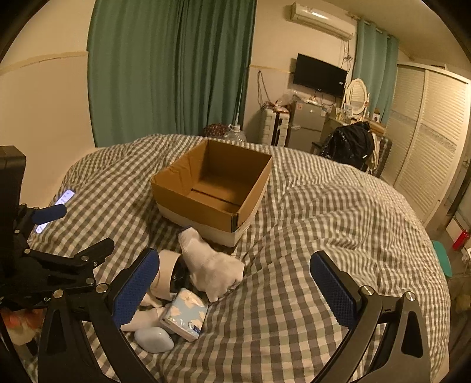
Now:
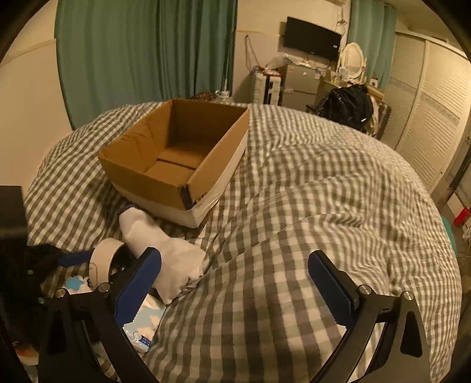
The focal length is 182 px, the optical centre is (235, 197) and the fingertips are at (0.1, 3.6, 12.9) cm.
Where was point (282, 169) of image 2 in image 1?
[296, 205]
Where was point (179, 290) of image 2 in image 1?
[226, 290]
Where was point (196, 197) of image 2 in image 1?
[239, 224]
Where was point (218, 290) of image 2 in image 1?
[256, 287]
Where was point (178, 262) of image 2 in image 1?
[227, 269]
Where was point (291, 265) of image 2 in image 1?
[306, 267]
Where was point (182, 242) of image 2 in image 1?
[227, 255]
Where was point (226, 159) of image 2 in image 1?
[257, 196]
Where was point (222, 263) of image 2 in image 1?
[256, 271]
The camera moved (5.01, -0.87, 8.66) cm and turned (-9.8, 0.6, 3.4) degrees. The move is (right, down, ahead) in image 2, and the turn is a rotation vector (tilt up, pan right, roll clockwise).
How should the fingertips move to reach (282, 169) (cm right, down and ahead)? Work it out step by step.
Match in image 1: (296, 205)
Lens distortion: too large to triangulate
Depth ≈ 32.5 cm
Right of the camera ≈ 8.7 cm
Down from the camera ≈ -5.2 cm
From the fingertips = (right, down, depth) − fingertips = (8.7, -5.2, 32.5) − (0.1, 3.6, 12.9) = (8.6, -8.8, 19.6) cm
Between the fingers? no
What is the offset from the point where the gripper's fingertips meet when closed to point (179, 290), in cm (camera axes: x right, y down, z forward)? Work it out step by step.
Match in image 1: (226, 290)
Lens distortion: too large to triangulate
Depth ≈ 16.7 cm
Right of the camera ≈ -5.9 cm
Down from the camera ≈ 9.8 cm
From the fingertips = (right, down, depth) − fingertips = (-5.9, 9.8, 16.7) − (0.1, 3.6, 12.9) = (-6.0, 6.2, 3.8) cm
Between the fingers? no
